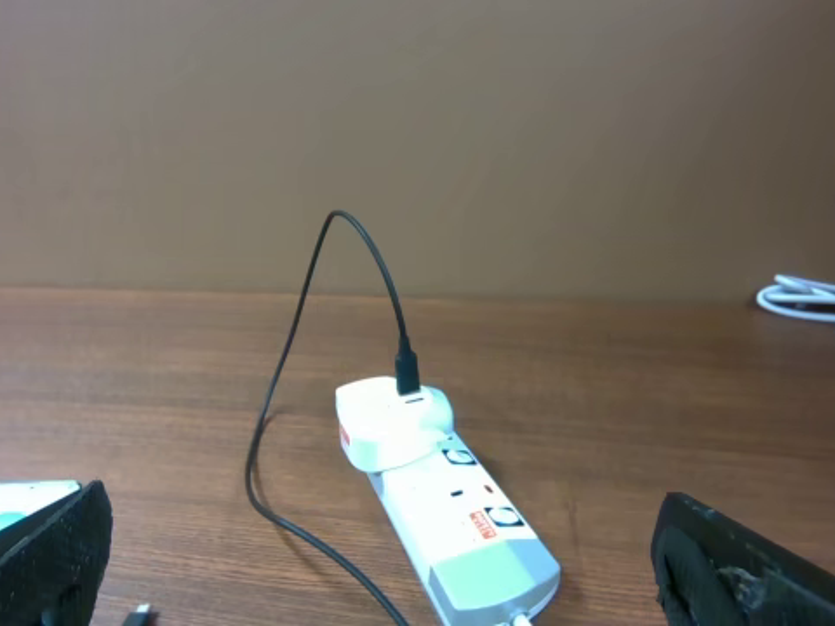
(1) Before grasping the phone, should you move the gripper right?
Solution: Nope.
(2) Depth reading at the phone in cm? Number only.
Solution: 35.0
